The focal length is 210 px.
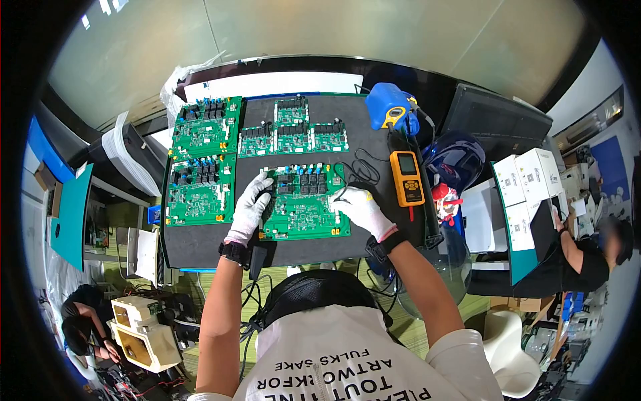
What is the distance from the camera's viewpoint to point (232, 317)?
0.880ft

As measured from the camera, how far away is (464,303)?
1.307m

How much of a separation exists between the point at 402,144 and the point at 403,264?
338 millimetres

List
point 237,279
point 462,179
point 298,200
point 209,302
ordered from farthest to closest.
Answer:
1. point 462,179
2. point 298,200
3. point 237,279
4. point 209,302

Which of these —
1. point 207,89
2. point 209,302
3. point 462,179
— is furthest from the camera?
point 462,179

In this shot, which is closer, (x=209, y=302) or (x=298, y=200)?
(x=209, y=302)

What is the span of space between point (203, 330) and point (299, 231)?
0.941ft

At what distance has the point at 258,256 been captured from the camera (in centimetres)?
37.1

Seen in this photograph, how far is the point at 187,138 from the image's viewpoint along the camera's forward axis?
417 millimetres

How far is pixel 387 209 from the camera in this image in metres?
0.489

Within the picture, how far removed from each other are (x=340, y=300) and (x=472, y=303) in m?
1.638

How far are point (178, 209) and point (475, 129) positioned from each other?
49.93 inches

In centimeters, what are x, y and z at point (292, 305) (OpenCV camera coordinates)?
(-8.3, 19.9, 36.0)

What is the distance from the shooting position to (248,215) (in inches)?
14.65

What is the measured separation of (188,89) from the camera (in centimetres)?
65.0

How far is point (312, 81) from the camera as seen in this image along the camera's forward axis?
0.771 metres

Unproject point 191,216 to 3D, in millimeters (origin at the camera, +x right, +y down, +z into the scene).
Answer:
(-343, 31, 403)

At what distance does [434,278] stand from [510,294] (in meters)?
1.136

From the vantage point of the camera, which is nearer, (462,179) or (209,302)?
(209,302)

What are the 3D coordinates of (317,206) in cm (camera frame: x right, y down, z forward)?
(-3.9, 0.7, 46.3)

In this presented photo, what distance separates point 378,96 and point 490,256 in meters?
1.565

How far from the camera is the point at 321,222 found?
456 mm

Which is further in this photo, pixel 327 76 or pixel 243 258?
pixel 327 76
